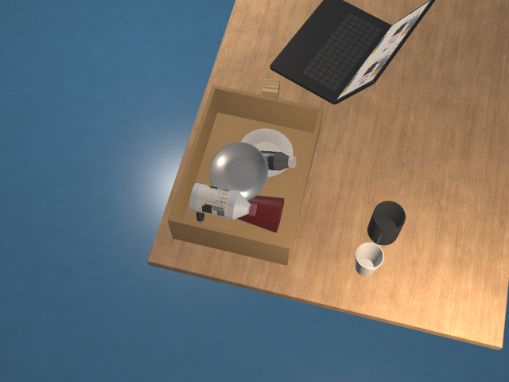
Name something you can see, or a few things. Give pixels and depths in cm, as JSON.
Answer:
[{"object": "cube", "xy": [270, 87], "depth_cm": 188.6}, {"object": "cup", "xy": [266, 212], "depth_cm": 167.9}]

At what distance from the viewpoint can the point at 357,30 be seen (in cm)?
201.0

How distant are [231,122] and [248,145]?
214mm

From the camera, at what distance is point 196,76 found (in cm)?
307.4

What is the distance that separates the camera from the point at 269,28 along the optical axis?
203.1 cm

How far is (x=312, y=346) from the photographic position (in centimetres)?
254.8

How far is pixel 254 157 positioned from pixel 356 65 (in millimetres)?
472

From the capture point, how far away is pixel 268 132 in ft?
6.09

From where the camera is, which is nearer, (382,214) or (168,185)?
(382,214)

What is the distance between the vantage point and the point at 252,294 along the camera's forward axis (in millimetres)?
2636

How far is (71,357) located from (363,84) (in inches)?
59.80

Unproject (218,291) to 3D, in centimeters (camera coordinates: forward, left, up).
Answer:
(264.1, 14.0, -38.9)

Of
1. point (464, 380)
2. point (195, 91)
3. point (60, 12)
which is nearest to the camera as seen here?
point (464, 380)

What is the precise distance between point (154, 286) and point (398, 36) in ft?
4.48

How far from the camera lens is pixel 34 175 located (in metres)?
2.86

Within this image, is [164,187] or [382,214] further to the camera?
[164,187]

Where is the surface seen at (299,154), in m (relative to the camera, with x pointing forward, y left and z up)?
(1.843, -0.121, 0.098)

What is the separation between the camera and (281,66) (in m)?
1.96
